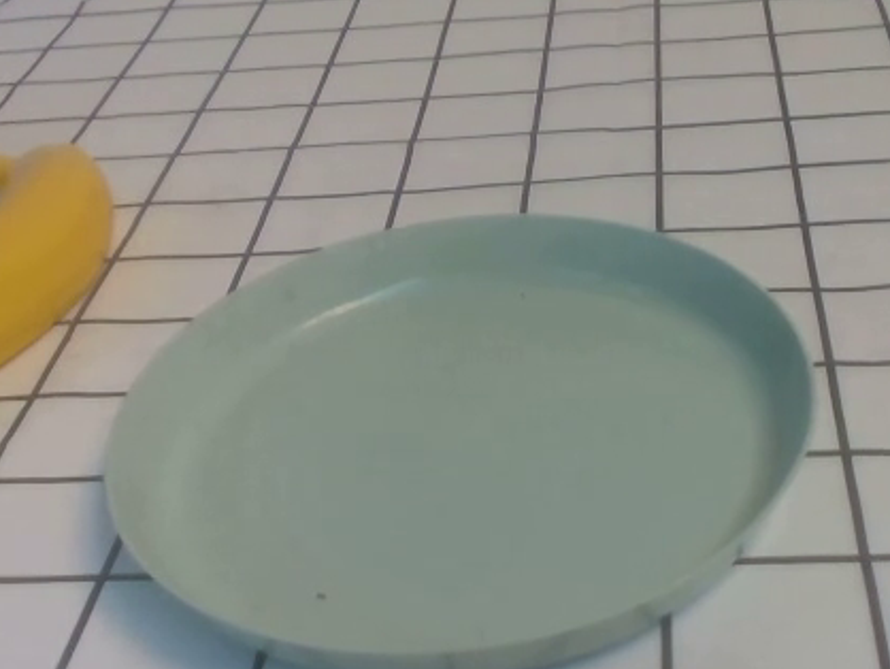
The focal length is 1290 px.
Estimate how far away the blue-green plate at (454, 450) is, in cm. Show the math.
Actual size ≈ 18.6 cm
Opposite edges: (113, 511), (809, 388)
Size in the image = √((809 - 113)² + (511 - 388)²) = 707 px
Distance = focal length · actual size / size in the image = 1290 · 18.6 / 707 = 33.9 cm
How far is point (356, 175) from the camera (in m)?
0.495
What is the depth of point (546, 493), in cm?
34.4
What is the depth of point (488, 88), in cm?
54.1
